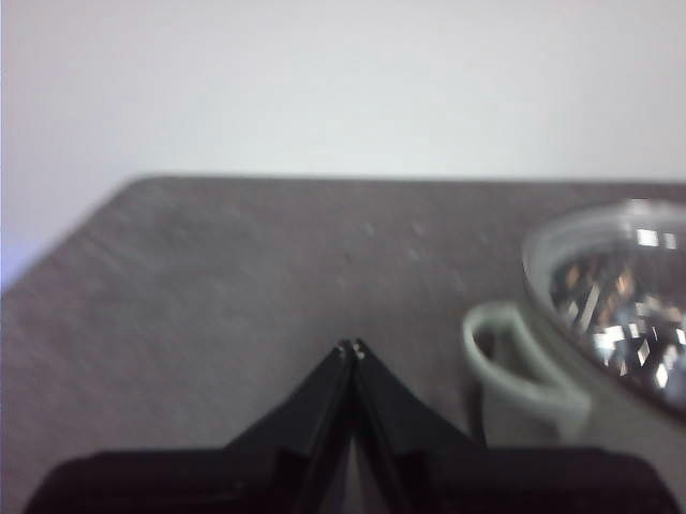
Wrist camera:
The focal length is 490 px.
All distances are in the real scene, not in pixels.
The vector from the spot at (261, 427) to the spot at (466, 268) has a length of 18.7 in.
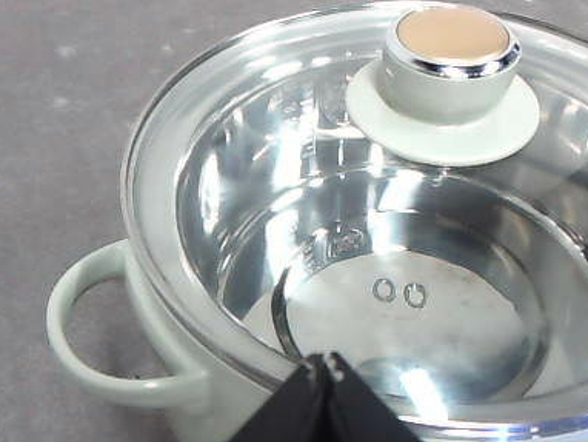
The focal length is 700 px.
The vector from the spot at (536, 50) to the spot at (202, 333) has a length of 8.2 in.
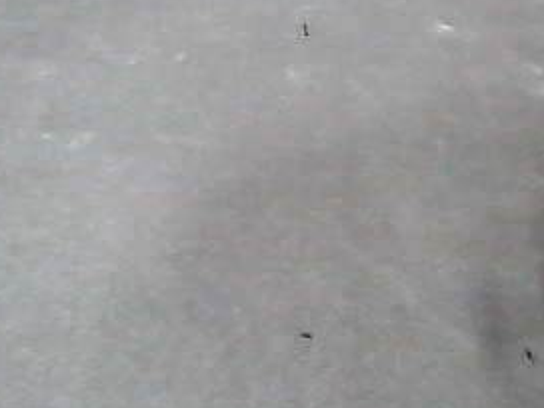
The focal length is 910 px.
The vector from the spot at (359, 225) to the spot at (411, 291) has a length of 1.7 in.
